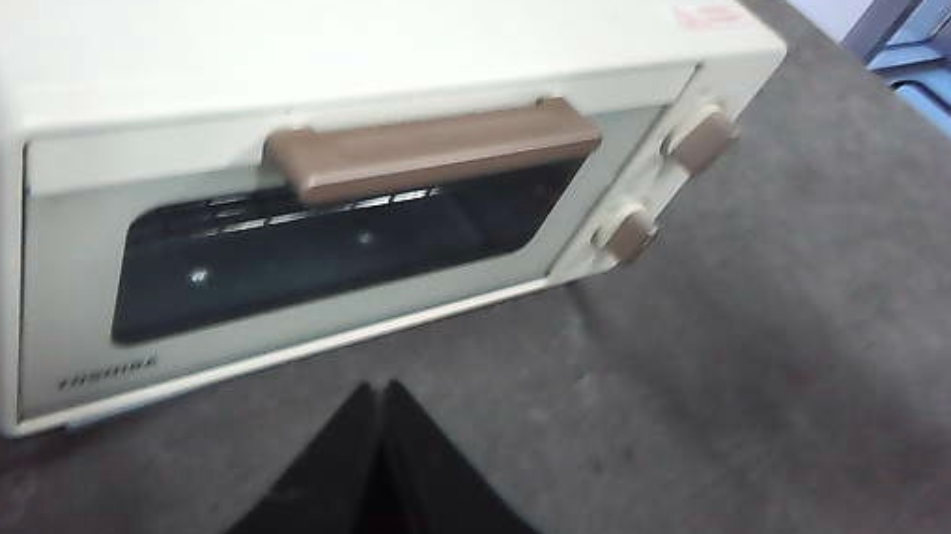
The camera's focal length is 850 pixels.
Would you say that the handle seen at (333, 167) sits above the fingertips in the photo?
Yes.
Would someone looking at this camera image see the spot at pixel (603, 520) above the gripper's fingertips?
No.
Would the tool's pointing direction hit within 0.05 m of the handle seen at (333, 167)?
Yes
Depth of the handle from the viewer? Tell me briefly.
The handle sits about 0.273 m away.
